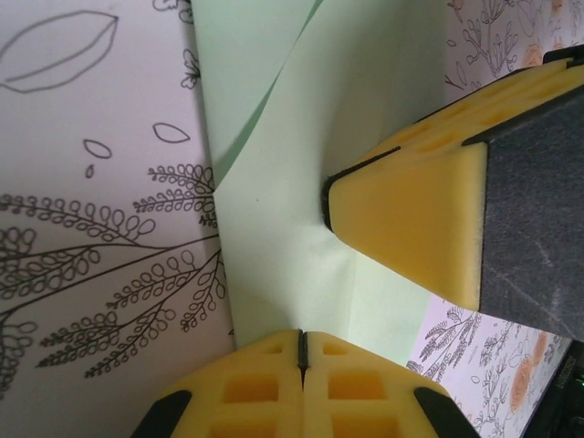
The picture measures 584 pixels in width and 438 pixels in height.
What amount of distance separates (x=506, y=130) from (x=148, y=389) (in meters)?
0.084

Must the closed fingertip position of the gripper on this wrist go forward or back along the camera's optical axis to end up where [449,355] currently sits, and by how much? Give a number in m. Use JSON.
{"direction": "forward", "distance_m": 0.071}

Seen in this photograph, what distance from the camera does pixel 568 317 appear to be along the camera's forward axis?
7.0 centimetres

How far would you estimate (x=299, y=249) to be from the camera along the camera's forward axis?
0.298ft

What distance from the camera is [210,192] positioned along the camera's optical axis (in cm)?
7.4

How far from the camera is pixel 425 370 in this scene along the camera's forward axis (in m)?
0.150

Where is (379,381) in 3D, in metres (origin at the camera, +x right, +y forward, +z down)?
(0.016, 0.068, 0.031)

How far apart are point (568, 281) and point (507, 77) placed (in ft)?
0.219

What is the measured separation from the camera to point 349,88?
96mm

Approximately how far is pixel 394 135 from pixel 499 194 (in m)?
0.049

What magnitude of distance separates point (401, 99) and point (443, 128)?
0.103 feet

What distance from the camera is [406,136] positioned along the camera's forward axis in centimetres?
9.8

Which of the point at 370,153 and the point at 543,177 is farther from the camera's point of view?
the point at 370,153

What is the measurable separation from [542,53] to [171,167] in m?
0.215

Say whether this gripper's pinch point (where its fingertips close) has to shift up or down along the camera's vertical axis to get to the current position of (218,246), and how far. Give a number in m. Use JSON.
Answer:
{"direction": "up", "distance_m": 0.028}

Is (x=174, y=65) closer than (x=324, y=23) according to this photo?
Yes

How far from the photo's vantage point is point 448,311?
6.16 inches

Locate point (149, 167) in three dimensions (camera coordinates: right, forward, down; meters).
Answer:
(-0.027, 0.066, -0.010)

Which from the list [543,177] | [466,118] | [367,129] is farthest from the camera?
[367,129]

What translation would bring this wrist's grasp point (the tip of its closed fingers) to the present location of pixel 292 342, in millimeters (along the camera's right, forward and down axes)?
(-2, -11, -6)

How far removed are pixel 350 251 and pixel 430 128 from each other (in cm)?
4.0

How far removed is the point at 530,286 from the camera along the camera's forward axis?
69 millimetres

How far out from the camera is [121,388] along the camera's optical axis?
0.222ft

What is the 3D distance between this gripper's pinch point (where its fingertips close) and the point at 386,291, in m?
0.041

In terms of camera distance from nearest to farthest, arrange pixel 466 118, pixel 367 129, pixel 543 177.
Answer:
pixel 543 177, pixel 466 118, pixel 367 129

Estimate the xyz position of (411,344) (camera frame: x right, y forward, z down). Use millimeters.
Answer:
(45, 138, 49)

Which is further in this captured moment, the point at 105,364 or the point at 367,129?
the point at 367,129
